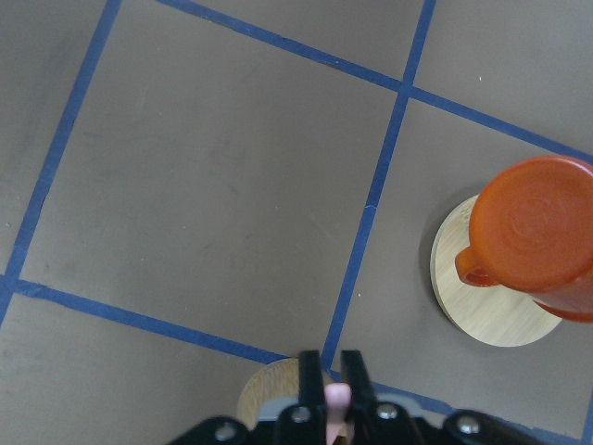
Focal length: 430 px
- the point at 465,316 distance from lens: 0.340 metres.
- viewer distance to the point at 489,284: 0.253 metres.
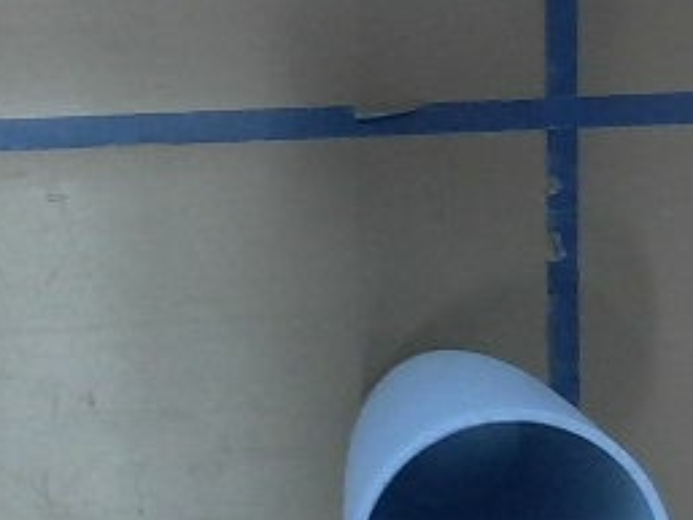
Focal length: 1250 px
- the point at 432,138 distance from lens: 0.392 metres.
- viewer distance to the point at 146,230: 0.390 metres.
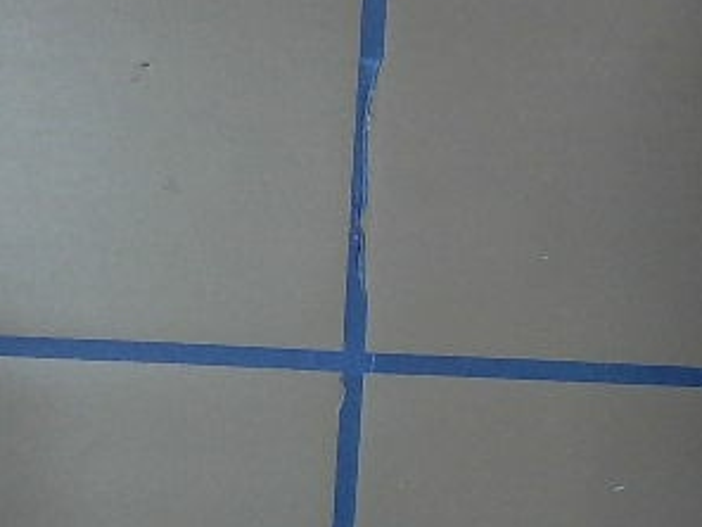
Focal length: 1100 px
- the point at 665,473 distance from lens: 0.517 metres.
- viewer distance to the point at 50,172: 0.475 metres.
